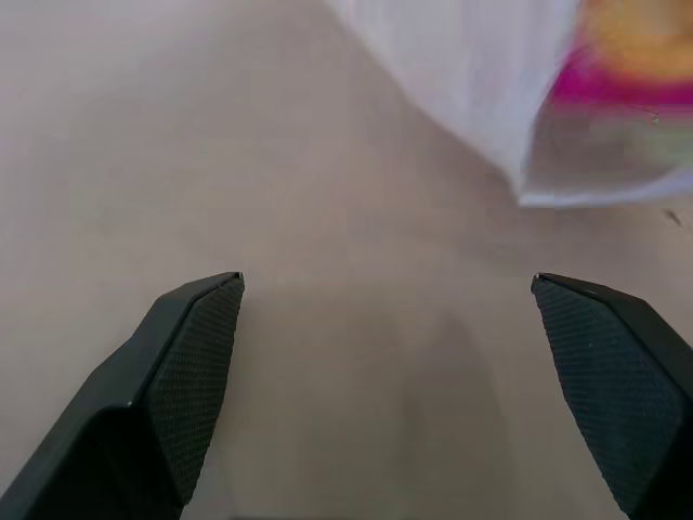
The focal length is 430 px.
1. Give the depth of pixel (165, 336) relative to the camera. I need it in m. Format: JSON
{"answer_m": 0.066}
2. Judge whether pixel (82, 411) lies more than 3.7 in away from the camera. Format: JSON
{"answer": false}
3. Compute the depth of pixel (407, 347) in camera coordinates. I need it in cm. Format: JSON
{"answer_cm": 10.4}
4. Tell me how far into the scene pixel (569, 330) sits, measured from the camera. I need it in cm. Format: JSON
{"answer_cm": 8.6}
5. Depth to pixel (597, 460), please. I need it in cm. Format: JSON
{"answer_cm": 7.7}
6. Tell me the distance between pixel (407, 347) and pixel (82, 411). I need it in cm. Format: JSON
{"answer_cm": 6.9}
